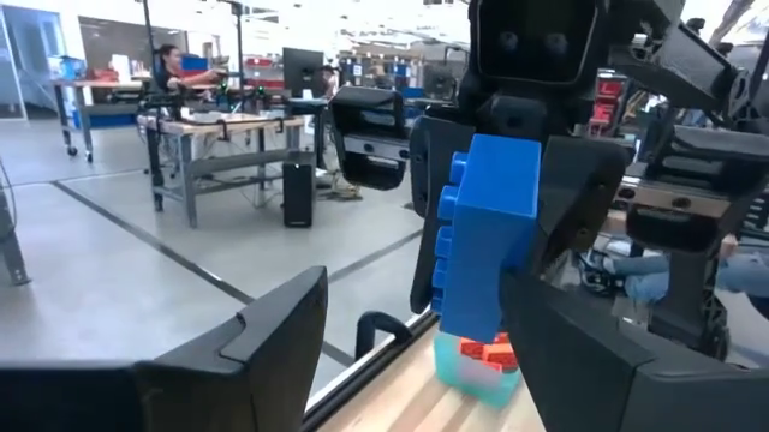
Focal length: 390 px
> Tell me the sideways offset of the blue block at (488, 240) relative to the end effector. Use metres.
0.016 metres to the right
